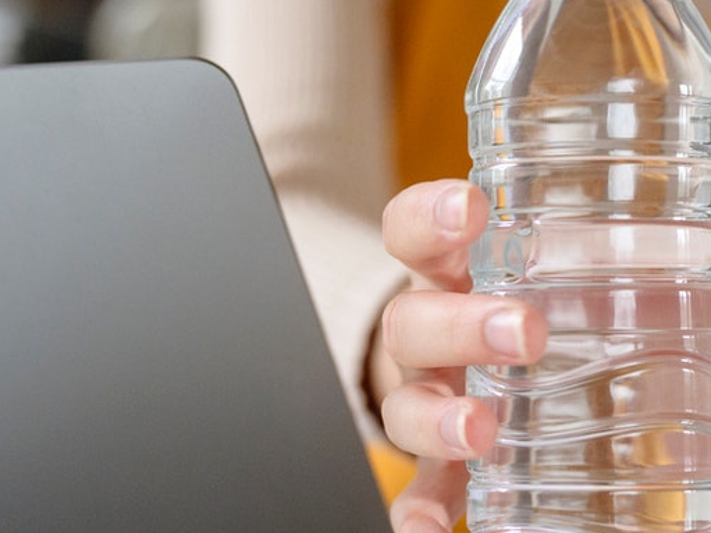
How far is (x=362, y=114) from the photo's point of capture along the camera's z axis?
3.24ft

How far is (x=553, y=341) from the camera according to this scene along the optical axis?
1.63 feet

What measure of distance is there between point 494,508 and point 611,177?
0.12 m

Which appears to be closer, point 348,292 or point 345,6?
point 348,292

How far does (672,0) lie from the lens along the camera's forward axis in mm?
492

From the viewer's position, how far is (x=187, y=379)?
1.53ft

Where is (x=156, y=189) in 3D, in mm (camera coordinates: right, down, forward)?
(-57, -22, 434)

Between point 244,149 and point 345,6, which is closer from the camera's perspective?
point 244,149

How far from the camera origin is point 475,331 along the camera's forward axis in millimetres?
418

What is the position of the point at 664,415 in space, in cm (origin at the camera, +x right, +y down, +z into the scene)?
(10, 5, 49)

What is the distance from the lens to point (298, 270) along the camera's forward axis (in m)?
0.43

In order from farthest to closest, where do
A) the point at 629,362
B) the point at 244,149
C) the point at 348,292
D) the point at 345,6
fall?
the point at 345,6
the point at 348,292
the point at 629,362
the point at 244,149

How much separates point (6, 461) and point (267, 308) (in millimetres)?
120

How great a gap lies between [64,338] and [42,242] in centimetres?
3

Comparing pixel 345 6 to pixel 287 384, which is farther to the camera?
pixel 345 6

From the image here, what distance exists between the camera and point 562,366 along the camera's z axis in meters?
0.50

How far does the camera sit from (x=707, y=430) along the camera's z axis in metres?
0.49

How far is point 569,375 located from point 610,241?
0.16ft

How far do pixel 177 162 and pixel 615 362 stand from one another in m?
0.17

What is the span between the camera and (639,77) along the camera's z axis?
51cm

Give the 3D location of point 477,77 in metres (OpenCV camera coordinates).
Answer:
(0.04, -0.07, 0.53)

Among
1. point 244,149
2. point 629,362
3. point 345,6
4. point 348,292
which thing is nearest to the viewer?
point 244,149

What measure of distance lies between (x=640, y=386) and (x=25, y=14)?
1694mm
